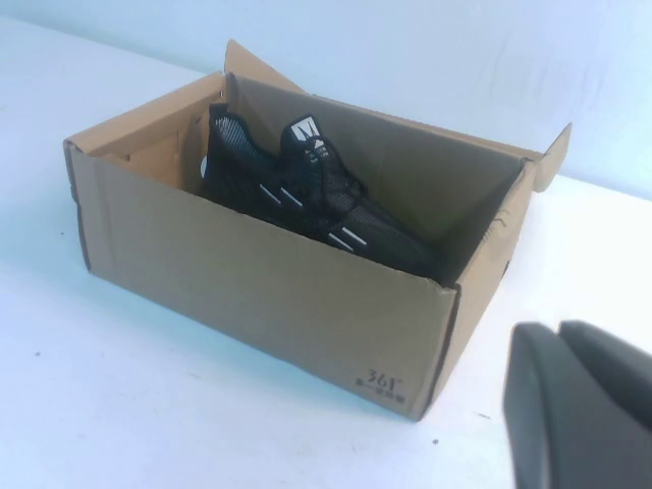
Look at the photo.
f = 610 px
Operator: quick check: pixel 615,119 or pixel 439,433 closer to cam? Reply in plain English.
Robot: Looks like pixel 439,433.
Operator: How far away does pixel 455,108 sit from the point where this was shot? Reply in plain English.
Robot: About 79.3 centimeters from the camera.
Operator: Find the box. Give the pixel, then the depth in cm.
Robot: 254,286, 43.9 centimeters
